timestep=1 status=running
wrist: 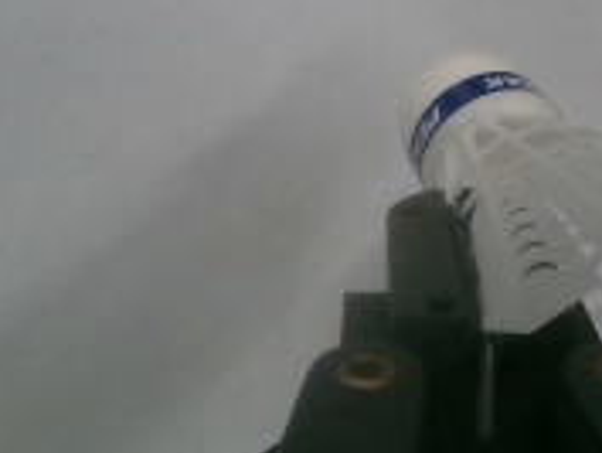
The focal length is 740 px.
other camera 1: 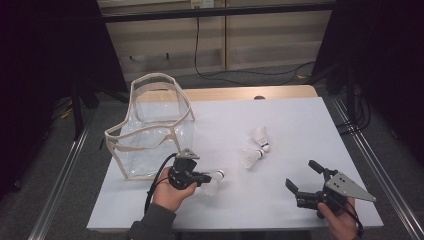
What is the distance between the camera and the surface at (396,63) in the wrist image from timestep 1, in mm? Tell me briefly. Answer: It's about 191 millimeters away.
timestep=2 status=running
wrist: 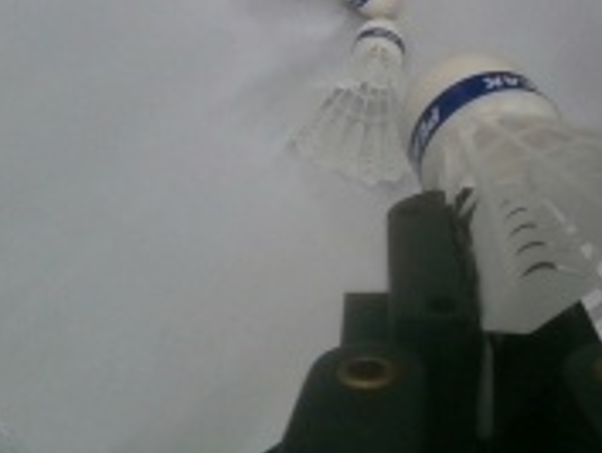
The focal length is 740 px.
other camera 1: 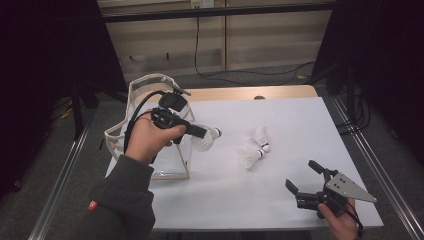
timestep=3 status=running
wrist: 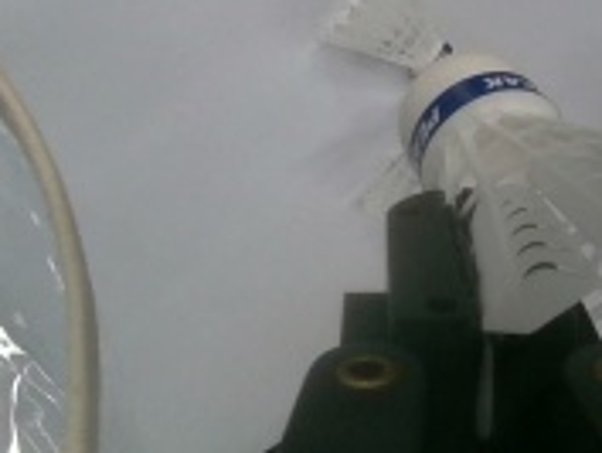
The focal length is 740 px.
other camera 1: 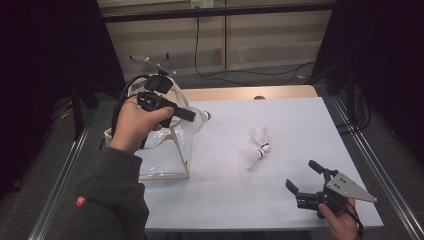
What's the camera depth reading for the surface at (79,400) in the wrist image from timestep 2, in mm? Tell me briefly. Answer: It's roughly 295 millimeters from the lens.
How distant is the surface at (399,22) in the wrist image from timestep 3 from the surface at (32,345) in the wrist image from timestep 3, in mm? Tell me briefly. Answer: Just about 235 millimeters.
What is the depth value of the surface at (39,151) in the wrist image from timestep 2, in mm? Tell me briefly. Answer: About 321 millimeters.
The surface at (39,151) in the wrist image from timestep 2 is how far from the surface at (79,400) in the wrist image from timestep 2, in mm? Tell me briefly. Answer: I'd say 104 millimeters.
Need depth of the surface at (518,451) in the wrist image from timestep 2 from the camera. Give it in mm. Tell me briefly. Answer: Approximately 77 millimeters.
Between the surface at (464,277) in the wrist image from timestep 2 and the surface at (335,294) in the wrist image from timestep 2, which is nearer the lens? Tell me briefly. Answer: That's the surface at (464,277) in the wrist image from timestep 2.
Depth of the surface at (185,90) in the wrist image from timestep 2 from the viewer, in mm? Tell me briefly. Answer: The camera is 345 millimeters from the surface at (185,90) in the wrist image from timestep 2.
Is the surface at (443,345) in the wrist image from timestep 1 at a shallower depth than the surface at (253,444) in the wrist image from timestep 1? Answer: yep
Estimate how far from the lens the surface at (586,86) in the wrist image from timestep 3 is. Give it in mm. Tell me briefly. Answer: 452 millimeters, roughly.
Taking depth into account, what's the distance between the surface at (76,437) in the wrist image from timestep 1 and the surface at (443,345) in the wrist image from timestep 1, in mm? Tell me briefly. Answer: Around 88 millimeters, point to point.
